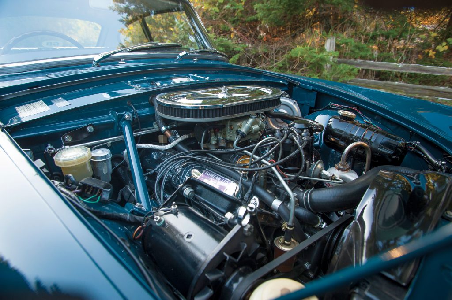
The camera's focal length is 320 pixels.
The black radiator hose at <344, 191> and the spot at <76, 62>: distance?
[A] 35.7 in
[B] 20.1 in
[A] 35.7 in

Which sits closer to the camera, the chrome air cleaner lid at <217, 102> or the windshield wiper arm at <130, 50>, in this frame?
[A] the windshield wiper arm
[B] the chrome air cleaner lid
[B] the chrome air cleaner lid

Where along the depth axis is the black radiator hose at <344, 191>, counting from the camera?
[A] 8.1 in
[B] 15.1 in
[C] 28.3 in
[C] 28.3 in

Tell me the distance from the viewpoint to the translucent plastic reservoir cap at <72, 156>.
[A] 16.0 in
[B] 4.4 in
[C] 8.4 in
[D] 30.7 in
[D] 30.7 in

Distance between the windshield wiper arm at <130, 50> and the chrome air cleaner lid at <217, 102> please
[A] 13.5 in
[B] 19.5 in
[B] 19.5 in

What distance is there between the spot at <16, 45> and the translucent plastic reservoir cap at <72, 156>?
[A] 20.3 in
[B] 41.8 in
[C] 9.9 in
[A] 20.3 in

